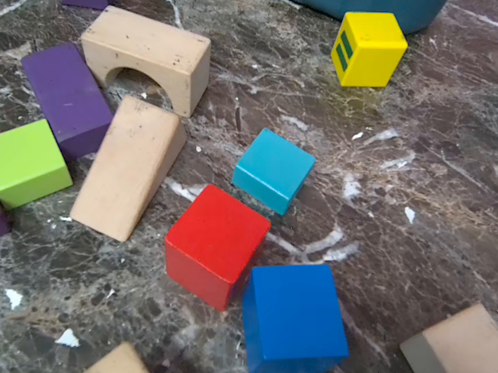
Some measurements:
Which way would a fan aimed from the green cube at (24,162) at the blue block at (273,169) push the air, right or left as seen by the camera?
Answer:
right
Which way should the wrist camera pan, left or right, to bring the green cube at (24,162) to the middle of the image?
Answer:
left
